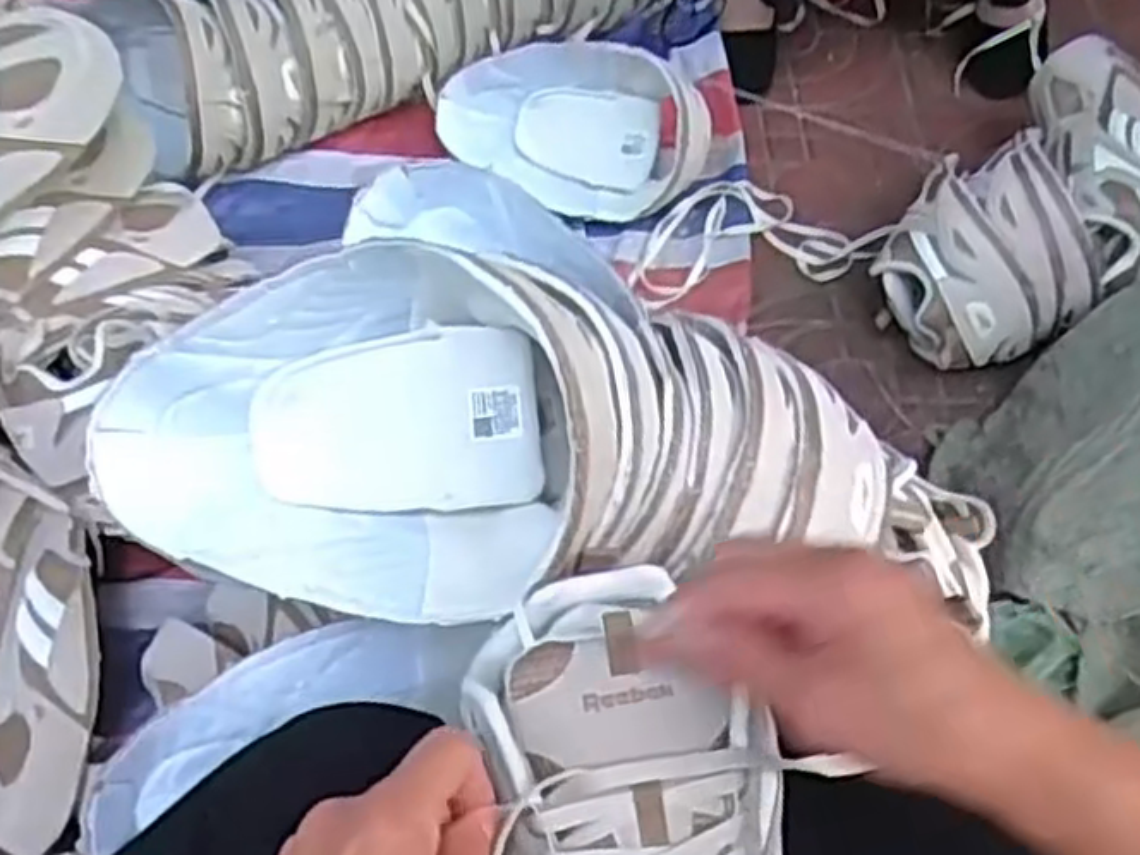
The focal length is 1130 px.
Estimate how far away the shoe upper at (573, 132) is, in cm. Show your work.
Edge pixels: (435, 130), (712, 130)
True span ~ 25.7 cm
Apparent span = 712 - 435 = 277 px
Distance from the camera = focal length * true span / apparent span = 1130 * 25.7 / 277 = 104.8 cm
